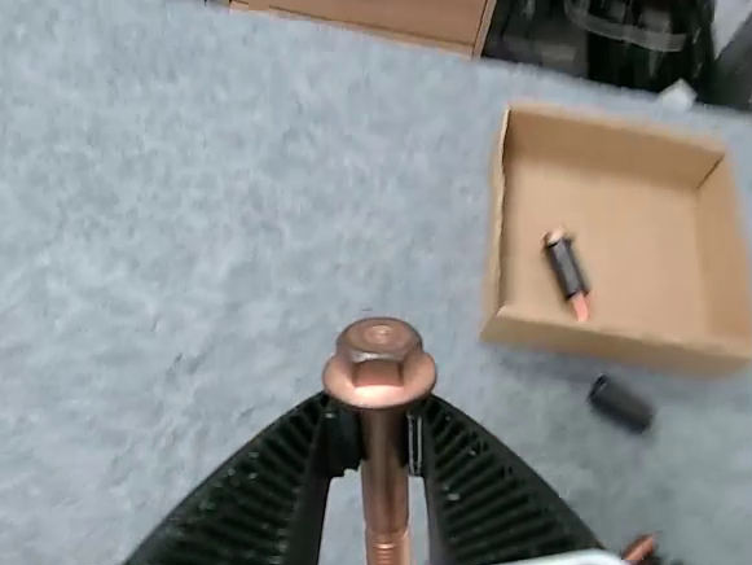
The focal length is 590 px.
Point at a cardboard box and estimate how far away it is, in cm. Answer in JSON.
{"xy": [608, 342], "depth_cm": 32.5}
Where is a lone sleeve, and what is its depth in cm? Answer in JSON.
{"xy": [620, 403], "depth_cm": 32.3}
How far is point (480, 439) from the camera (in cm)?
11.1
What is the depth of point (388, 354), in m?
0.12
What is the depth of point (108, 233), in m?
0.37
